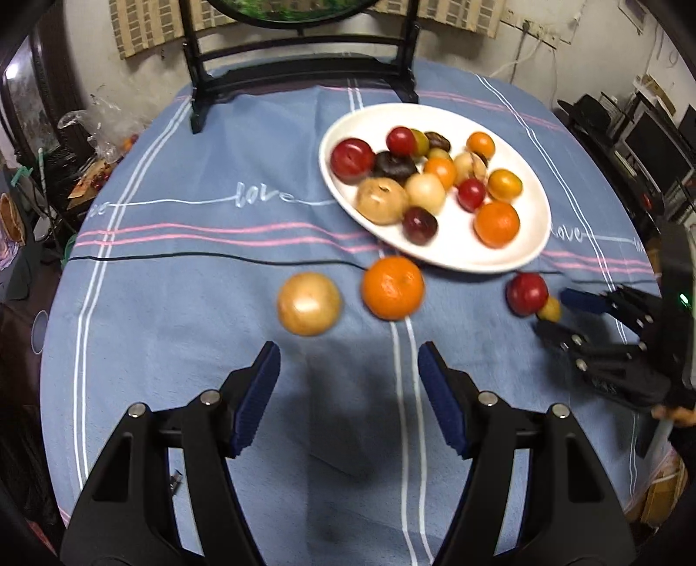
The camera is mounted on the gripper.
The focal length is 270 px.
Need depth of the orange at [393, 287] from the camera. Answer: Depth: 177 mm.
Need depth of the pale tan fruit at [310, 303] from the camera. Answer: Depth: 176 mm.
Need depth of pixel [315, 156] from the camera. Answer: Depth: 272 mm.
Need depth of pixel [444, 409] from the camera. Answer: Depth: 80 mm.
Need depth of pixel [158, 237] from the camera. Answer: Depth: 215 mm.
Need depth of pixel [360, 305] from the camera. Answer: Depth: 203 mm.
